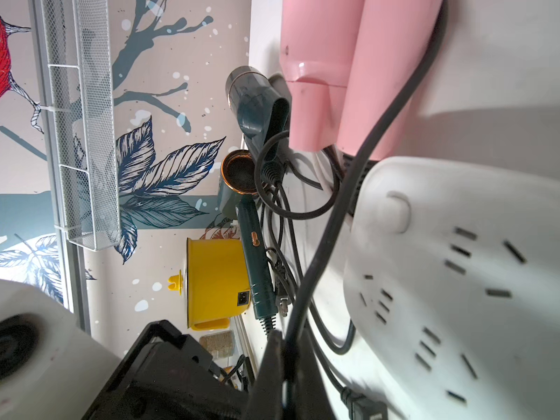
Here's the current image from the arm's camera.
Q1. Need depth of the surface at (x=103, y=270) from the camera. (Unit: cm) Format: JSON
A1. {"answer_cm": 59.0}

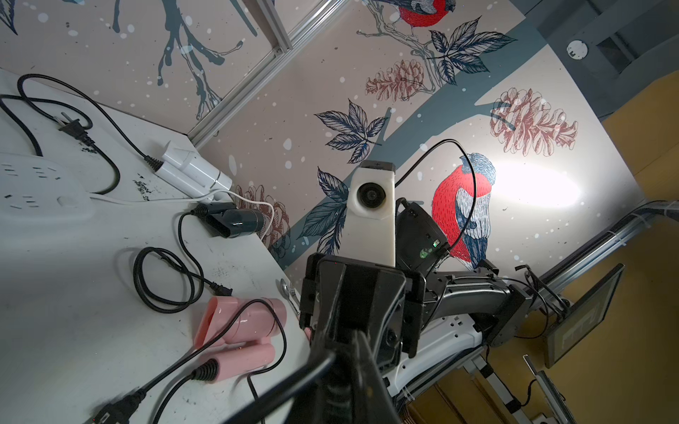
Q2. Need depth of the surface at (x=238, y=40) from the camera. (Unit: cm) Format: JSON
A2. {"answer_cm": 65.1}

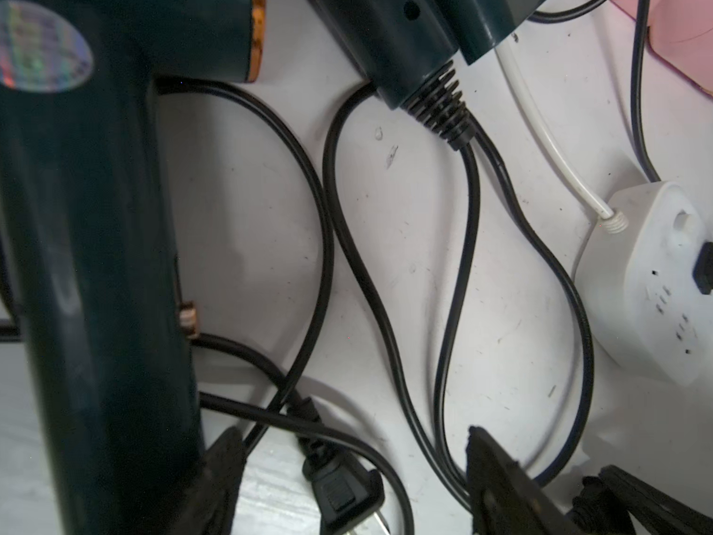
Q3. Need depth of the surface at (x=333, y=15) from the camera. (Unit: cm) Format: JSON
A3. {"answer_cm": 11.7}

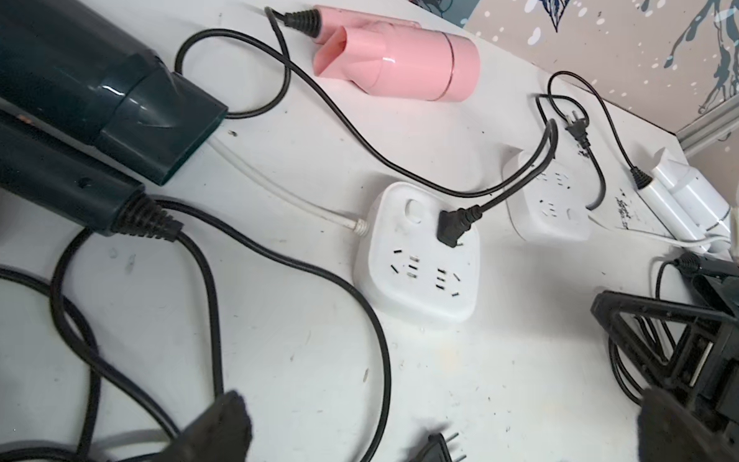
Q4. Need depth of the surface at (x=130, y=51) from the camera. (Unit: cm) Format: JSON
A4. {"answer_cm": 25.6}

